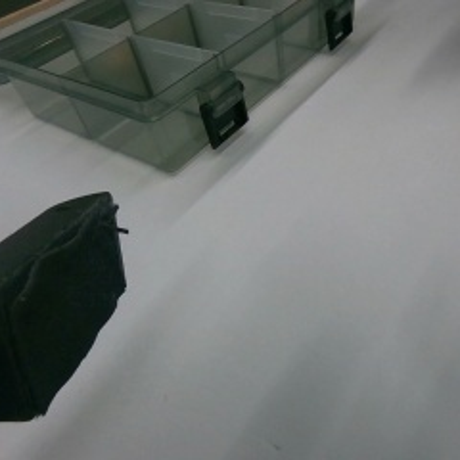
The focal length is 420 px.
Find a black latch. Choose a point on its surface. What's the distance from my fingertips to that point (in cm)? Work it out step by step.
Where the fingertips would meet: at (320, 237), depth ≈ 11.2 cm
Black latch: at (223, 106), depth ≈ 20.3 cm
Ahead = object depth - fingertip depth = 20.3 - 11.2 = 9.1 cm
Right of the fingertips ≈ -3.9 cm
Down from the fingertips ≈ -6.2 cm
Distance = sqrt(ahead^2 + right^2 + down^2) = sqrt(9.1^2 + (-3.9)^2 + (-6.2)^2) = 11.7 cm
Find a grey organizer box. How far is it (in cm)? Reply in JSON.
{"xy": [144, 71], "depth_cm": 23.7}
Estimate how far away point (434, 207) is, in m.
0.177
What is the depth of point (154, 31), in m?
0.238
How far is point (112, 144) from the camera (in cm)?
22.4
